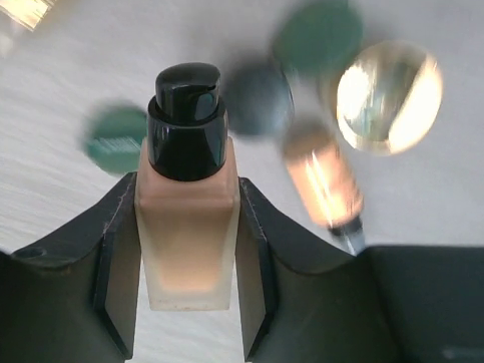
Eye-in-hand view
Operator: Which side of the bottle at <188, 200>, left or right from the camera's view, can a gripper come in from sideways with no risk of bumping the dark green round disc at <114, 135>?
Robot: right
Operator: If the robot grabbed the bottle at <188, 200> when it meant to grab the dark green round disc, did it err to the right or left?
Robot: right
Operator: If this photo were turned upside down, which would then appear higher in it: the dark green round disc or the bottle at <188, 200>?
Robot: the bottle
